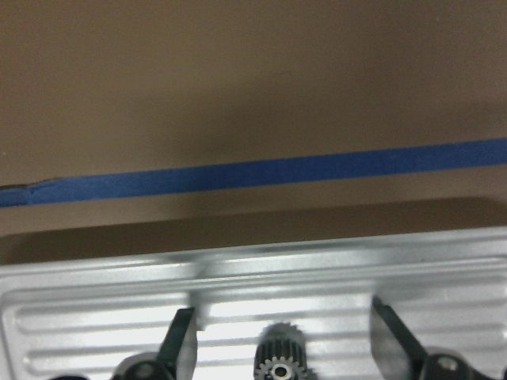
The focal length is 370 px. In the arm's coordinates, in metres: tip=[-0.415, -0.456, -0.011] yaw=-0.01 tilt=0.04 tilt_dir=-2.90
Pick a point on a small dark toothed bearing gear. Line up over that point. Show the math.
Small dark toothed bearing gear: at (280, 355)
Spot straight below the gripper: (282, 322)
Offset right in the image ~ -0.001 m
Offset up in the image ~ -0.005 m
Image right, in the arm's axes = (cos(yaw), sin(yaw)) = (cos(-0.01), sin(-0.01)) = (1.000, -0.010)
Image up, in the arm's axes = (-sin(yaw), cos(yaw)) = (0.010, 1.000)
Move = offset right * image right + offset up * image up = -0.001 * (1.000, -0.010) + (-0.005) * (0.010, 1.000) = (-0.001, -0.005) m
New position = tip + move = (-0.415, -0.456) + (-0.001, -0.005) = (-0.416, -0.461) m
Length of the move = sqrt((-0.001)**2 + (-0.005)**2) = 0.005 m
Already lined up (within 0.02 m)? 0.005 < 0.02, so yes
